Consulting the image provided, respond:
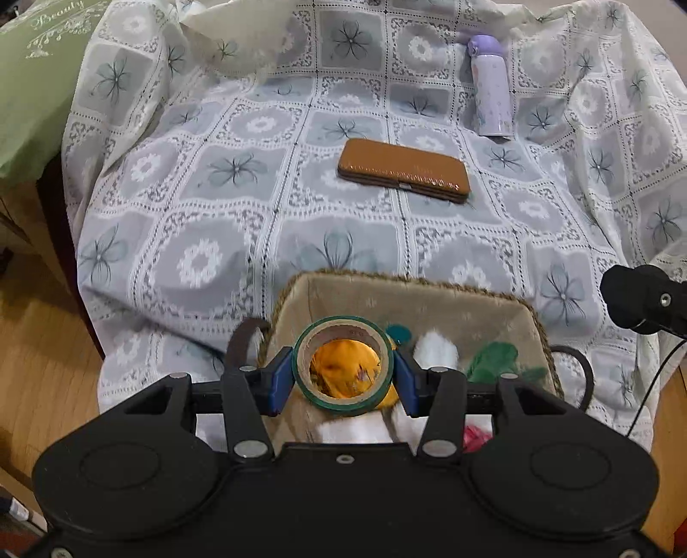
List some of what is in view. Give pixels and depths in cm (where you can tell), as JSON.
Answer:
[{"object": "brown case", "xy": [404, 175], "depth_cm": 33.1}, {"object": "purple bottle", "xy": [489, 86], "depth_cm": 42.1}, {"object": "flowered lace cloth", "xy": [207, 205]}, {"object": "woven basket", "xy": [404, 281], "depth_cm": 26.6}, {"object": "green bag", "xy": [38, 81]}]

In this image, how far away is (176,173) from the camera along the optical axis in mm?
319

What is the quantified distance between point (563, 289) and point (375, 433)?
240mm

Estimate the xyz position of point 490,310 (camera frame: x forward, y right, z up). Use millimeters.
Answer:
(276, 133, -28)

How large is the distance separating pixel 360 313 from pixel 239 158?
9.19 inches

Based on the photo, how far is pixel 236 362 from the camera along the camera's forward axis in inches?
6.57

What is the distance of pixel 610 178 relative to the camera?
1.169ft

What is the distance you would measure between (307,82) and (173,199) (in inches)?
14.12

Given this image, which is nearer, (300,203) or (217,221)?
(217,221)

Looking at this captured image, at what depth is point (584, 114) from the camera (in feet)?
1.275

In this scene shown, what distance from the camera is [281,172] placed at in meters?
0.340

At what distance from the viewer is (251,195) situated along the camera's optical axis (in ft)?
0.991

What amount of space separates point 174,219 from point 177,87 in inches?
13.43

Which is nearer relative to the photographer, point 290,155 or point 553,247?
point 553,247

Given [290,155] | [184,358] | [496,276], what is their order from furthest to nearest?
[290,155], [496,276], [184,358]

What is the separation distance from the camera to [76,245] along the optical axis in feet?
1.024

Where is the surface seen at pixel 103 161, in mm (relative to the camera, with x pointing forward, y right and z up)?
(308, -316, 156)

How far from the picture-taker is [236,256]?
0.846ft
